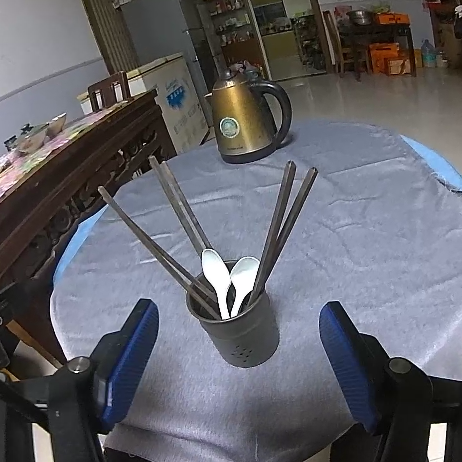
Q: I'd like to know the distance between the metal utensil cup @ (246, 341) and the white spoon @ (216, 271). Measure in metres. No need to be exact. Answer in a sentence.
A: In the real scene, the metal utensil cup @ (246, 341) and the white spoon @ (216, 271) are separated by 0.08 m, point to point.
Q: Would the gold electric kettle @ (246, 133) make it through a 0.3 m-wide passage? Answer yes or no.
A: Yes
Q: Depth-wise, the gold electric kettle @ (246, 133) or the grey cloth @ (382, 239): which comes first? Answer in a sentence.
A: Out of the gold electric kettle @ (246, 133) and the grey cloth @ (382, 239), closest to the camera is the grey cloth.
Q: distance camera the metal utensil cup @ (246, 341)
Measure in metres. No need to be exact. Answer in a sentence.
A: From where the picture was taken, the metal utensil cup @ (246, 341) is about 0.29 m away.
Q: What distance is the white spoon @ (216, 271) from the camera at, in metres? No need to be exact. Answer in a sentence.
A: In this image, the depth of the white spoon @ (216, 271) is roughly 0.30 m.
